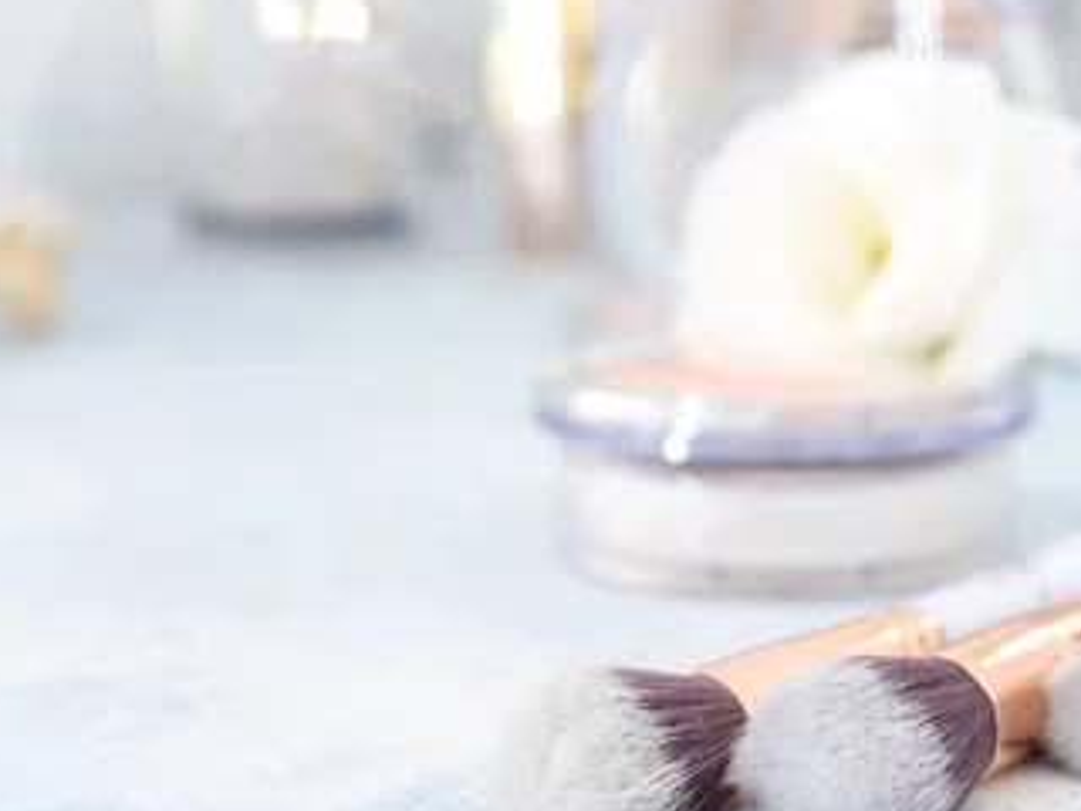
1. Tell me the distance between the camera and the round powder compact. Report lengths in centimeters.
59.8 cm.
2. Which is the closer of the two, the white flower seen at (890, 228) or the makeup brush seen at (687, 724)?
The makeup brush.
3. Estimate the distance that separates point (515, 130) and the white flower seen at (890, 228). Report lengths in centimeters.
37.8 cm.
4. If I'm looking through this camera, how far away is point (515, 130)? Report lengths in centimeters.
96.3 cm.
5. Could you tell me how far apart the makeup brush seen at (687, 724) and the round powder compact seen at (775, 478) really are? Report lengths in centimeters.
11.3 cm.
